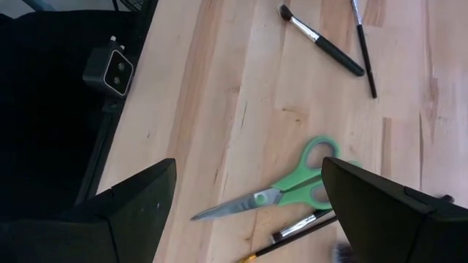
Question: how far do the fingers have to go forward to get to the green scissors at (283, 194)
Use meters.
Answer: 0.120 m forward.

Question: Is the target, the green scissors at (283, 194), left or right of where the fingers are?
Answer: My answer: right.

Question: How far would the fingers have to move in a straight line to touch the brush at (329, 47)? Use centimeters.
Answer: I'd put it at 25.2 cm.

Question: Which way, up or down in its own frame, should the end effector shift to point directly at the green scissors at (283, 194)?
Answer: Shift down.

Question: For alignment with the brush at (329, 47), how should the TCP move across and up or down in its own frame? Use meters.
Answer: It's 0.110 m right and 0.047 m up.

